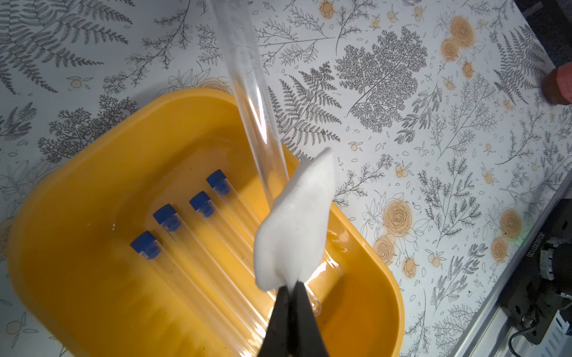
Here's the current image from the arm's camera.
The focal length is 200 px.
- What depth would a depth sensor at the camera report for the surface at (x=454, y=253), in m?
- 0.250 m
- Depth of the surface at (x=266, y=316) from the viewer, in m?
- 0.188 m
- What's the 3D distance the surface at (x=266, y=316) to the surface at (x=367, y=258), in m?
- 0.108 m
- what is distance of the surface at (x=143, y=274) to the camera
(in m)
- 0.167 m
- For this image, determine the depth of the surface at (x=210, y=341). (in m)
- 0.175 m
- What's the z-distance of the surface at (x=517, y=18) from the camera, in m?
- 0.327 m
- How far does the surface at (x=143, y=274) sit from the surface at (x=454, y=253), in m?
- 0.337 m
